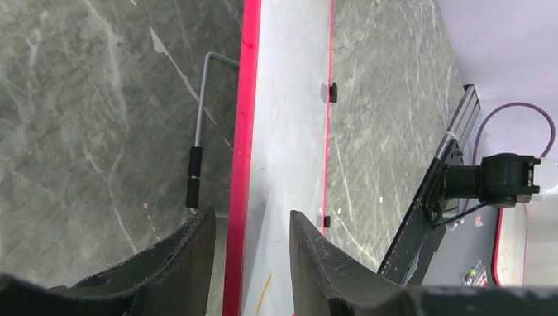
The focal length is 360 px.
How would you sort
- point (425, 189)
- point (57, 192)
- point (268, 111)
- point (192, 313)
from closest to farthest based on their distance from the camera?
point (192, 313) < point (268, 111) < point (57, 192) < point (425, 189)

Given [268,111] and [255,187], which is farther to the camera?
[268,111]

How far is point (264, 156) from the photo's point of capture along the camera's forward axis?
159 mm

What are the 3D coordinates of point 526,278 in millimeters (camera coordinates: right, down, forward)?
(790, 385, 1139)

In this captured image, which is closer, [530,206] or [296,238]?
[296,238]

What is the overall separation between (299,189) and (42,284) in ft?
0.615

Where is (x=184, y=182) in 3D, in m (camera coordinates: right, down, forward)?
(-0.084, 0.022, 0.314)

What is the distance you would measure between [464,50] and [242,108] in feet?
2.696

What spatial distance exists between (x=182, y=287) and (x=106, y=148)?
21.1 cm

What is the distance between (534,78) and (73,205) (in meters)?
0.890

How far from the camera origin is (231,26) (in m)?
0.360

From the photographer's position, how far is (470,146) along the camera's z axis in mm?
823

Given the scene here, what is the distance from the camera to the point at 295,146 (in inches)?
8.85

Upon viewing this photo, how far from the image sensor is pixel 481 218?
33.23 inches

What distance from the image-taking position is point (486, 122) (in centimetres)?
89.5

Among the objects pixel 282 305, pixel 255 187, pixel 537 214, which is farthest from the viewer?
pixel 537 214

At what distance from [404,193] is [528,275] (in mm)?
858

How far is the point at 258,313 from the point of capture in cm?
15.2

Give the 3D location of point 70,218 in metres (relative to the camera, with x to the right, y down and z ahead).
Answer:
(-0.150, 0.044, 0.248)

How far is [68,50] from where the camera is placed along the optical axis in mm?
254

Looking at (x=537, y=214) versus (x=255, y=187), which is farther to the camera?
(x=537, y=214)

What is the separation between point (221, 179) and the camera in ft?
1.123

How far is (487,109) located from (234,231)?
916mm
